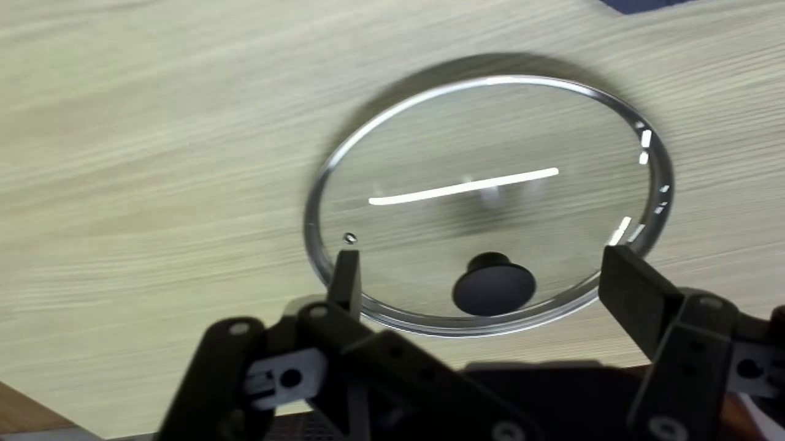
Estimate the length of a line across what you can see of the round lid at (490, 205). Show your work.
Physical size ≈ 27.8 cm
Endpoints: (305, 235), (671, 176)
Size in the image = √((671 − 305)² + (235 − 176)²) = 371 px
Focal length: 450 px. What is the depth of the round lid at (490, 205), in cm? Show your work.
Depth = focal length × physical size ÷ size in the image = 450 × 27.8 ÷ 371 = 33.7 cm
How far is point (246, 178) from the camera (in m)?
0.328
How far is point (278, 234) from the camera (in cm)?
36.7
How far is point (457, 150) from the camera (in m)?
0.312
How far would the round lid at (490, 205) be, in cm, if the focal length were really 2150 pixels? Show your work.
Depth = focal length × physical size ÷ size in the image = 2150 × 27.8 ÷ 371 = 161.1 cm
